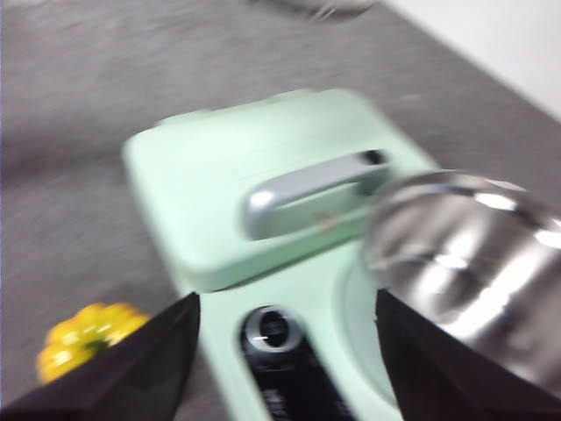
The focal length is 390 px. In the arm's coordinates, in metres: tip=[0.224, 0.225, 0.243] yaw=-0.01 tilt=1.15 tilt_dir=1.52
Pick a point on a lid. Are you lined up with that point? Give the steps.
Lid: pixel (199, 167)
Where the gripper would land, going straight down: below the picture
Gap right in the picture: about -0.065 m
Gap up in the picture: about 0.197 m
Picture right, in the arm's axes = (cos(yaw), sin(yaw)) = (cos(-0.01), sin(-0.01)) = (1.000, -0.010)
Picture up, in the arm's axes = (-sin(yaw), cos(yaw)) = (0.010, 1.000)
Move = gap right * picture right + gap up * picture up = -0.065 * (1.000, -0.010) + 0.197 * (0.010, 1.000) = (-0.063, 0.198) m
New position = tip + move = (0.224, 0.225) + (-0.063, 0.198) = (0.161, 0.423) m
Distance to move = sqrt((-0.063)^2 + 0.198^2) = 0.208 m
Lined up (within 0.02 m)? 0.208 >= 0.02, so no
